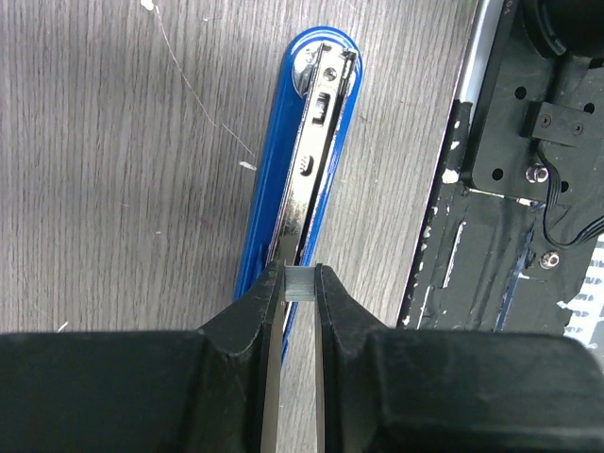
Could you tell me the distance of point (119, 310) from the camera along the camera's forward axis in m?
0.186

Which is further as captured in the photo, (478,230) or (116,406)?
(478,230)

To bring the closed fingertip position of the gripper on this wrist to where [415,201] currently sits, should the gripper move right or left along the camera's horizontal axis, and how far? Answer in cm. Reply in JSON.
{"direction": "right", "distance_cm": 6.2}

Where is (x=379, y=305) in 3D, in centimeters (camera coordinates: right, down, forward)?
(4.3, 4.3, 20.7)

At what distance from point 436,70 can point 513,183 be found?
0.071 meters

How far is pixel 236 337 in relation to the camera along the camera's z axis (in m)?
0.075

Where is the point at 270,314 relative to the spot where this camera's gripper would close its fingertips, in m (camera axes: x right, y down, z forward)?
(-0.006, 0.005, -0.057)

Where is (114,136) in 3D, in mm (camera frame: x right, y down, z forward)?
(-85, -42, 166)

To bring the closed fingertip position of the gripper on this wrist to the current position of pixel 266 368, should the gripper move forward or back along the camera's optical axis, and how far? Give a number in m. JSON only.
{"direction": "back", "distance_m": 0.075}

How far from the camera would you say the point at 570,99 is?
181mm

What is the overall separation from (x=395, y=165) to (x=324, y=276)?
8.9 cm

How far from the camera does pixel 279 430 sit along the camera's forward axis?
0.217 meters

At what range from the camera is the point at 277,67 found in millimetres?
169

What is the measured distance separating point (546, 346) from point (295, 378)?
19.3 centimetres

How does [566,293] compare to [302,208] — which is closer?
[302,208]

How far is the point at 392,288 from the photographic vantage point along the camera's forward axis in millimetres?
205

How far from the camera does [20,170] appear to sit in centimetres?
16.4

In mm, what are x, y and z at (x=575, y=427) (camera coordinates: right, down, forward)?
(22, 16, 30)

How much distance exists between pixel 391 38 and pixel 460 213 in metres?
0.097

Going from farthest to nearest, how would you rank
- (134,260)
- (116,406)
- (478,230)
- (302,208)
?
1. (478,230)
2. (134,260)
3. (302,208)
4. (116,406)

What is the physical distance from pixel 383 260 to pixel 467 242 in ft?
0.161

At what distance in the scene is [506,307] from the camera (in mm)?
217

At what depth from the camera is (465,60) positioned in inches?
7.15

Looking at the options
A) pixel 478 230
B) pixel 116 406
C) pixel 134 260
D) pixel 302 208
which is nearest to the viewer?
pixel 116 406

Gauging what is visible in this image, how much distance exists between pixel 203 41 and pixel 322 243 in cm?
11.0

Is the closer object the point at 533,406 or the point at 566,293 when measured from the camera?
the point at 533,406

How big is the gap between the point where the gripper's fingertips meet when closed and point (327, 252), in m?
0.048
